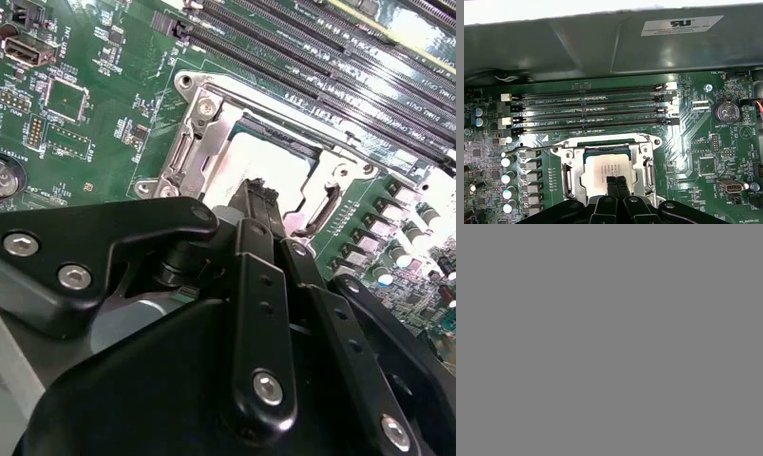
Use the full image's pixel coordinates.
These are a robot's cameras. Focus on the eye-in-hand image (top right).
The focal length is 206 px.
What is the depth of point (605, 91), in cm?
19.1
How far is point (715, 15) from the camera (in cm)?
7.8
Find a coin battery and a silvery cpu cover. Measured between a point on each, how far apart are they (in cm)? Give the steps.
Coin battery: pixel (725, 111), depth ≈ 18.5 cm
Silvery cpu cover: pixel (607, 142), depth ≈ 18.9 cm
Offset across the image ≈ 11.1 cm
Depth offset = 18.9 − 18.5 = 0.4 cm
Distance = √(offset across the image² + depth offset²) = √(11.1² + 0.4²) = 11.1 cm
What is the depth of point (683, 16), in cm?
7.6
